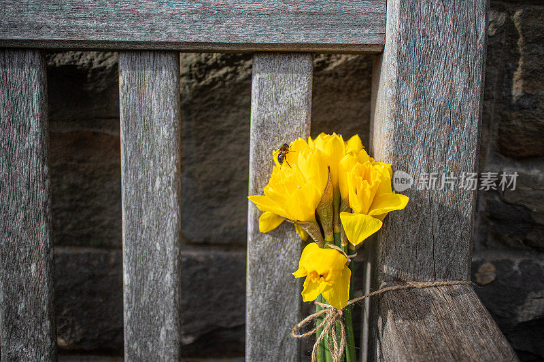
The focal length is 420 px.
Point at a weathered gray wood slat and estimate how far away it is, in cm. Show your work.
Pixel: (278, 243)
Opposite edges: (267, 360), (281, 56)
Size in the image = sqrt((281 - 267)^2 + (360 - 56)^2) = 304 px
Physical size: about 24.7 cm
Depth = focal length * physical size / size in the image = 420 * 24.7 / 304 = 34.1 cm
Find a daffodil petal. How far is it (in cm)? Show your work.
Pixel: (334, 156)
Opposite edges: (333, 187), (335, 135)
Size in the image = sqrt((335 - 333)^2 + (187 - 135)^2) = 52 px
Physical size: about 3.8 cm
Depth = focal length * physical size / size in the image = 420 * 3.8 / 52 = 30.7 cm
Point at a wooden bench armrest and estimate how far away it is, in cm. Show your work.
Pixel: (438, 327)
Opposite edges: (377, 319), (505, 338)
Size in the image = sqrt((505 - 377)^2 + (338 - 319)^2) = 129 px
Physical size: about 8.9 cm
Depth = focal length * physical size / size in the image = 420 * 8.9 / 129 = 29.0 cm
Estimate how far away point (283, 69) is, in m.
0.328
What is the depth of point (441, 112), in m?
0.311
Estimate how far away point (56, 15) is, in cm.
32.5
